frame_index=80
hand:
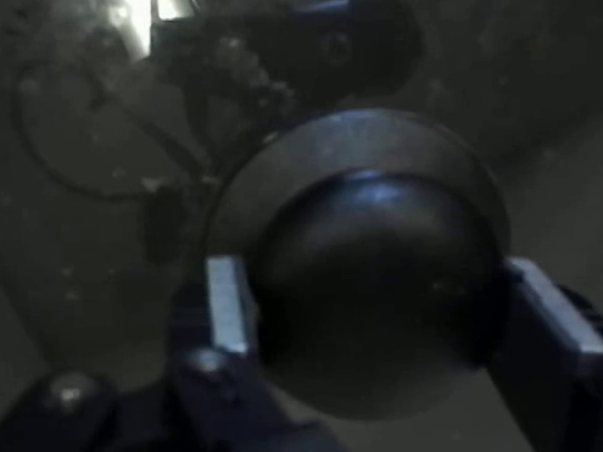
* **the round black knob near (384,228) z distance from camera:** 15 centimeters
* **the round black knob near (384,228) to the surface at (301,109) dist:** 4 centimeters
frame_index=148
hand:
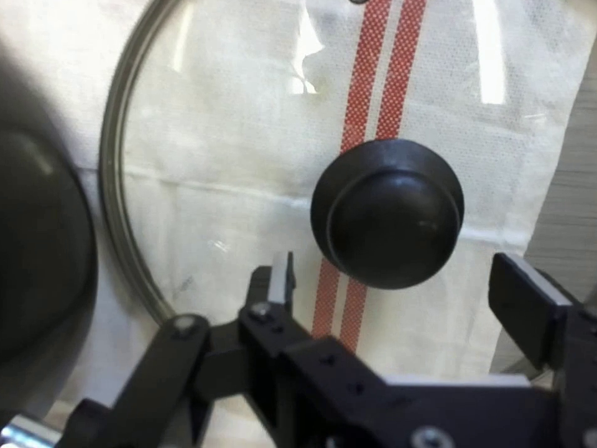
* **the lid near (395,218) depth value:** 16 centimeters
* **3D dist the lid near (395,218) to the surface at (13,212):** 12 centimeters
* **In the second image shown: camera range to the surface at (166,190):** 22 centimeters
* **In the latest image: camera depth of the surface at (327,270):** 22 centimeters
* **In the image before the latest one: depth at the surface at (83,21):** 17 centimeters
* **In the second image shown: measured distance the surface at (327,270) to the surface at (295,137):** 7 centimeters
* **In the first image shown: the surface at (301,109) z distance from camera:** 18 centimeters
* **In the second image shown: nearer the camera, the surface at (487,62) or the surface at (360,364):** the surface at (360,364)
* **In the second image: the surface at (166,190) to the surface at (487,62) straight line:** 15 centimeters
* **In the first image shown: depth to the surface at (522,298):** 16 centimeters
